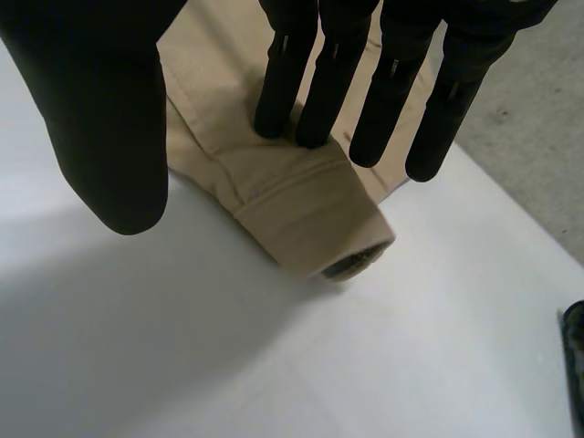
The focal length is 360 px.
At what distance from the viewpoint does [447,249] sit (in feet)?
0.920

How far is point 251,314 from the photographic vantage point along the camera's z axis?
140 mm

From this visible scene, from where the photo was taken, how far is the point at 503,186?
0.556 metres

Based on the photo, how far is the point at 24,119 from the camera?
0.458 ft

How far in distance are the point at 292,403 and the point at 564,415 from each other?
19.8 centimetres

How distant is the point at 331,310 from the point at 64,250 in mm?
111

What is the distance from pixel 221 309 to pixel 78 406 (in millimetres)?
53

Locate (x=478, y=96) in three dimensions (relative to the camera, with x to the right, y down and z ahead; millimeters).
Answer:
(292, -184, 548)

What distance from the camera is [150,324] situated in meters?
0.117

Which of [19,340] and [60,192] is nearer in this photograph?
[19,340]

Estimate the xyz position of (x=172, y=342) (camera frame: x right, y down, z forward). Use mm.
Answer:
(-38, 41, 117)

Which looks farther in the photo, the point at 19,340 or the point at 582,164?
the point at 582,164

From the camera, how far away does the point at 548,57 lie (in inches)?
19.01

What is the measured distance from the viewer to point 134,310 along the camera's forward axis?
0.117m

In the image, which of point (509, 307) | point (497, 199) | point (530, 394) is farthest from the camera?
point (497, 199)

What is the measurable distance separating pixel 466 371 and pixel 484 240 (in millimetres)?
184

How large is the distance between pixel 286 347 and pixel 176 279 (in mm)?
50

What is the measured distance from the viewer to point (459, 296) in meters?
0.243

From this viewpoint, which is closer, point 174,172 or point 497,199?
point 174,172

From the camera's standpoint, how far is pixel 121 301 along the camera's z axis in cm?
11.7

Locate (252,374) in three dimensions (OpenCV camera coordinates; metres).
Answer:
(-0.013, 0.055, 0.125)

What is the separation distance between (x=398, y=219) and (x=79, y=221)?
8.23 inches

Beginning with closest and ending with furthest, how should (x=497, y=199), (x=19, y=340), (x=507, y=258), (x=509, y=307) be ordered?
(x=19, y=340)
(x=509, y=307)
(x=507, y=258)
(x=497, y=199)
